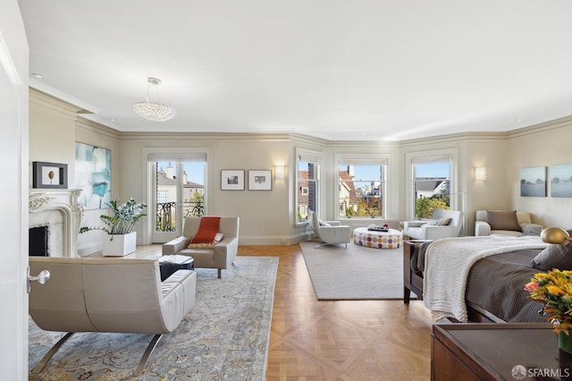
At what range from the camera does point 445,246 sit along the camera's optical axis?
2.53 metres

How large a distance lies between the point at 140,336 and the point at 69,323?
615 mm

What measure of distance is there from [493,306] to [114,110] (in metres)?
5.82

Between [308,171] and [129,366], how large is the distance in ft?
18.5

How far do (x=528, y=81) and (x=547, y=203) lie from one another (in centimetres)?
323

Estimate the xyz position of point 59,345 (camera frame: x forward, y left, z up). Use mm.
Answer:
(2121, 1772, -1213)

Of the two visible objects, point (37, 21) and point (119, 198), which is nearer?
point (37, 21)

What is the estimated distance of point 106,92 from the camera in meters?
3.96

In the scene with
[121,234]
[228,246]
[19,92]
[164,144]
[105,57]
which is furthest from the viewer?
[164,144]

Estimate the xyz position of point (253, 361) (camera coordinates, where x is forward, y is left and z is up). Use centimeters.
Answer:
(205, 25, -129)

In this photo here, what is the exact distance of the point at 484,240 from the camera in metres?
2.69

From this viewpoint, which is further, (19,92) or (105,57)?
(105,57)

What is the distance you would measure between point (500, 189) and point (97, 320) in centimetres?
772

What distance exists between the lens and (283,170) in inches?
249

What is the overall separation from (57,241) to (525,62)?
260 inches

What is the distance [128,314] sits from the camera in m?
1.93

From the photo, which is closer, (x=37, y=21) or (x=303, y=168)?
(x=37, y=21)

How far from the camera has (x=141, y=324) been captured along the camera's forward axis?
198 cm

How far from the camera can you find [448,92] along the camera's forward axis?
3898 millimetres

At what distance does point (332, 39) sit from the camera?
8.34ft

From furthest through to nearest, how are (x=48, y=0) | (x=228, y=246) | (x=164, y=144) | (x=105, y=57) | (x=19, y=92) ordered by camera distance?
1. (x=164, y=144)
2. (x=228, y=246)
3. (x=105, y=57)
4. (x=48, y=0)
5. (x=19, y=92)

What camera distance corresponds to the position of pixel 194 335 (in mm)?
2406

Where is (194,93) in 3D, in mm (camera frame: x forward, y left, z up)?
(3971, 1342, 1420)
